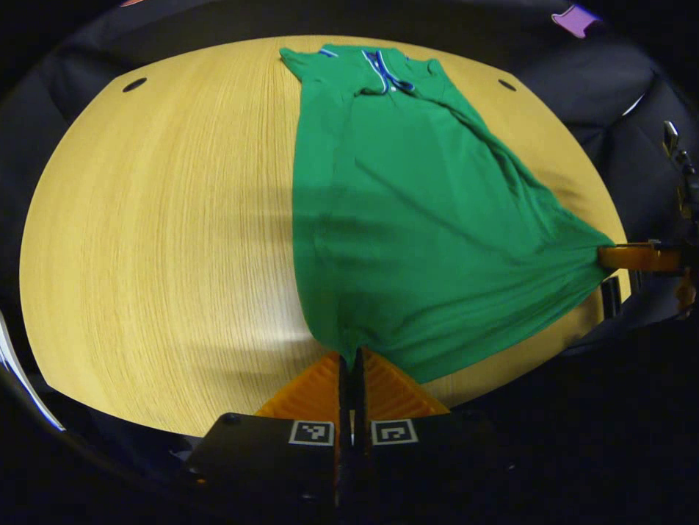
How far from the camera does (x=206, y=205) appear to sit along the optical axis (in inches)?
6.37

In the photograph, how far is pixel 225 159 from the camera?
0.170 m

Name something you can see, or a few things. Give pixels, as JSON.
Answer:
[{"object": "shirt", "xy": [418, 240]}]

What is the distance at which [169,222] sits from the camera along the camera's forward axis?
0.153 metres

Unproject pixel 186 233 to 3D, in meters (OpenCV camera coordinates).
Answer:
(-0.131, -0.027, 0.156)

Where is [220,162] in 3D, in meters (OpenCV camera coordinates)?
(-0.113, -0.101, 0.168)

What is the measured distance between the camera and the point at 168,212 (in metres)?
0.154

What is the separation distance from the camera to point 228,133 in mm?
173

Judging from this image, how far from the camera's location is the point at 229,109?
0.579 feet

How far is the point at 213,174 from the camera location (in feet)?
0.544

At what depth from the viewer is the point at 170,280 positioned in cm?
14.8
